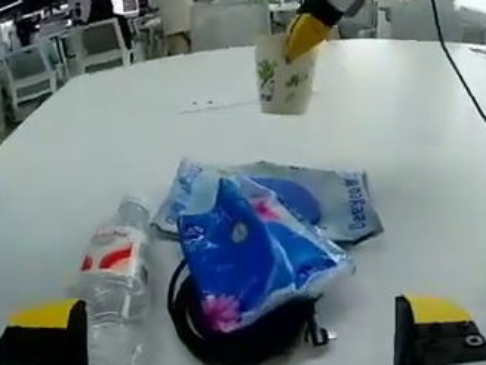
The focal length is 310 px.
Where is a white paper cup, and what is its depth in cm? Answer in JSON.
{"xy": [286, 82], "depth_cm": 29.6}
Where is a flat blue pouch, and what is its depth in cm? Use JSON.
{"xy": [335, 202], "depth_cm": 30.3}
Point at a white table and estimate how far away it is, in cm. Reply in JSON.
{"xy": [54, 184], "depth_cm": 40.8}
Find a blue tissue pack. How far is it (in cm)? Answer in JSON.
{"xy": [254, 251], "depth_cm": 22.4}
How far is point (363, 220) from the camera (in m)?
0.269
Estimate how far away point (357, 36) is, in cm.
281.2
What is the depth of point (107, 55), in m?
2.446
